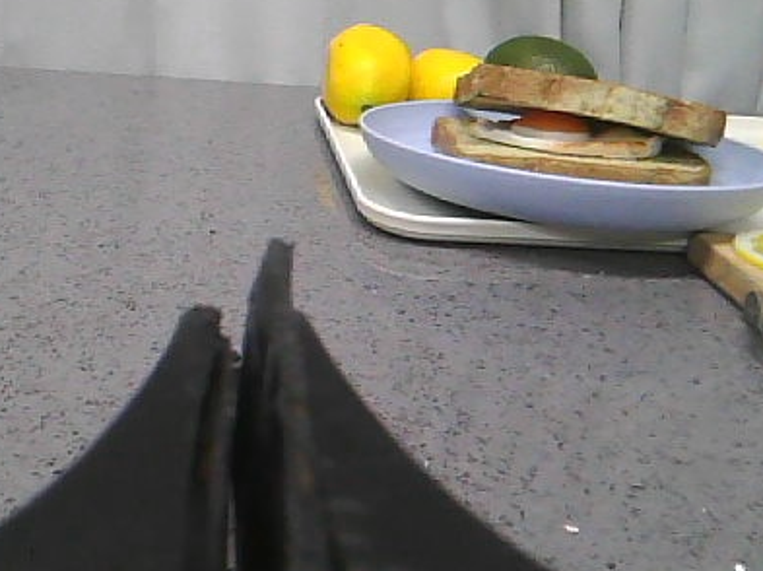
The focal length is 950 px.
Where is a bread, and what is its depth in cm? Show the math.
Pixel: (492, 86)
Endpoints: (456, 81), (725, 123)
Apparent size = √((725 - 456)² + (123 - 81)²) = 272 px
True size ≈ 14.0 cm
Distance from the camera = focal length · true size / apparent size = 950 · 14.0 / 272 = 48.9 cm
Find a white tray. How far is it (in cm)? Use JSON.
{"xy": [393, 204], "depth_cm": 50.4}
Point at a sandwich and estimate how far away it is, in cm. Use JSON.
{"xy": [583, 127], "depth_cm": 51.4}
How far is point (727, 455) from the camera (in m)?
0.306
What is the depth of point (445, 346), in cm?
36.2
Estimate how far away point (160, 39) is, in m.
0.777
